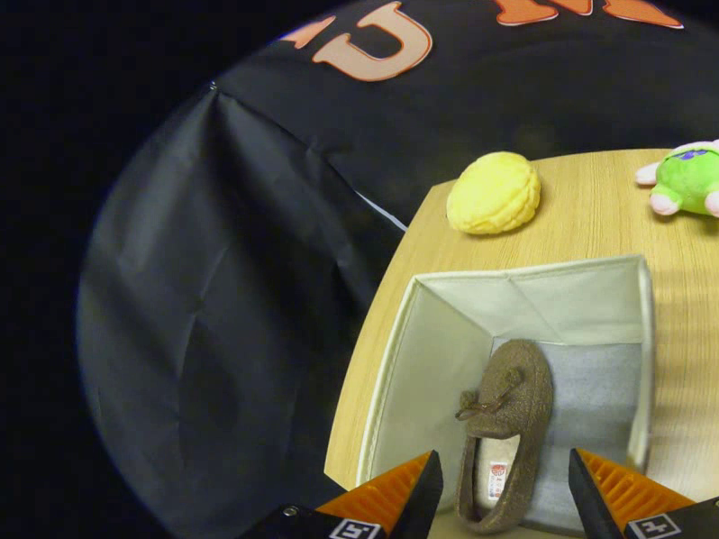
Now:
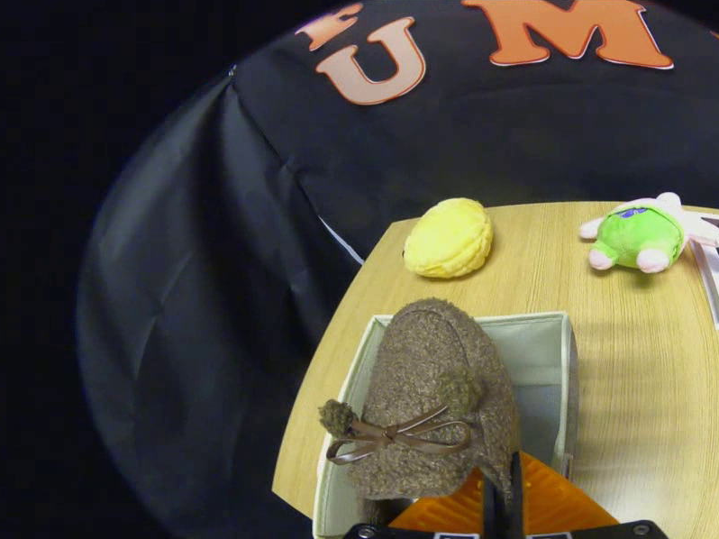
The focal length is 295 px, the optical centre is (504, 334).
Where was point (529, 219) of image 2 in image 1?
[577, 169]
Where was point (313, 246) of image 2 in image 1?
[354, 220]
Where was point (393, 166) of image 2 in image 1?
[423, 131]
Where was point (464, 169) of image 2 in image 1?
[498, 129]
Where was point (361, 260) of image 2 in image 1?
[405, 226]
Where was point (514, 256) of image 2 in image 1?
[566, 206]
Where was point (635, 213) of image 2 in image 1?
[695, 155]
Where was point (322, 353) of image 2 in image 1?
[370, 324]
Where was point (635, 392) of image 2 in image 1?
[713, 352]
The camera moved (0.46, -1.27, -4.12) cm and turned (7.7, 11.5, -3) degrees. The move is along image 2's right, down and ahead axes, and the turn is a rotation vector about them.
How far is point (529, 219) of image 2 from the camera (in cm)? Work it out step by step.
In image 1: (577, 169)
Lens distortion: too large to triangulate
Estimated depth ≈ 57.1 cm
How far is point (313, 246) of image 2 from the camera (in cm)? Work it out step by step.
In image 1: (354, 220)
Lens distortion: too large to triangulate
Estimated depth ≈ 78.2 cm
